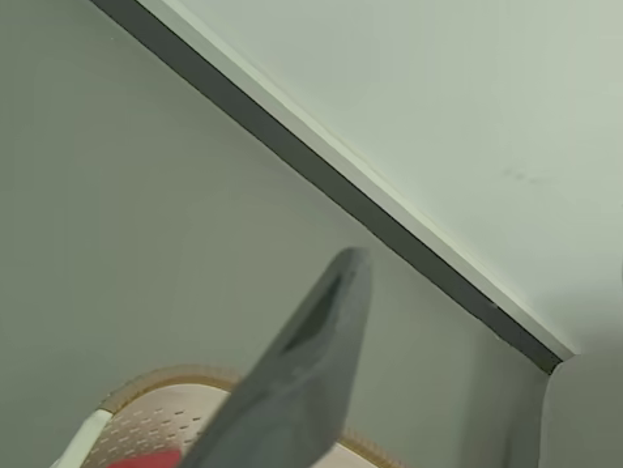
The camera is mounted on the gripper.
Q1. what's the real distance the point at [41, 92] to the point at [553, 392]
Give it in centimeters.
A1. Around 60.5 centimeters

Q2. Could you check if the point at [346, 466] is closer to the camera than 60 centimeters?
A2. Yes

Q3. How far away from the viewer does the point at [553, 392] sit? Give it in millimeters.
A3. Around 695 millimeters

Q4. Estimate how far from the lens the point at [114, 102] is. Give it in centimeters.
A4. Around 69.3 centimeters

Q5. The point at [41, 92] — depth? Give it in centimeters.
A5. Around 65.1 centimeters

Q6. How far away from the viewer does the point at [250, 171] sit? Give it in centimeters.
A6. Around 75.9 centimeters

